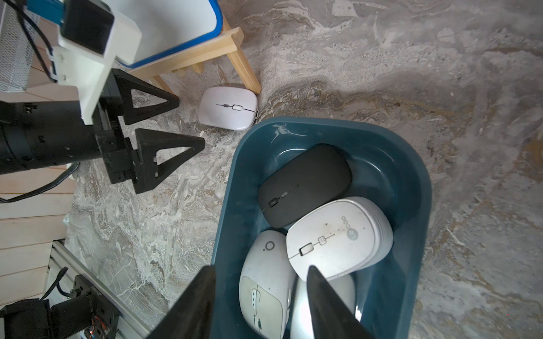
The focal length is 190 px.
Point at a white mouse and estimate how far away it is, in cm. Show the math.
Position in the image: (268, 274)
Edge pixels: (240, 279), (292, 288)
Size in the image = sqrt((292 - 240)^2 + (288 - 279)^2) = 53 px
Physical size ≈ 6.1 cm
Distance from the camera = focal length * physical size / size in the image = 190 * 6.1 / 53 = 21.9 cm
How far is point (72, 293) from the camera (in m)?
0.463
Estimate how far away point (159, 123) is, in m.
0.395
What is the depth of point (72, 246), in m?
0.534
